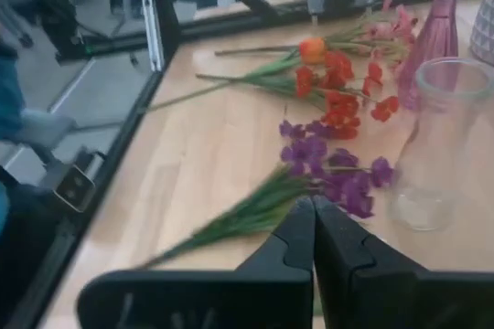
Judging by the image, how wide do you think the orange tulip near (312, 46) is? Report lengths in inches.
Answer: 1.7
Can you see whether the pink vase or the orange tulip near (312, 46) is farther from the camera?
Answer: orange tulip
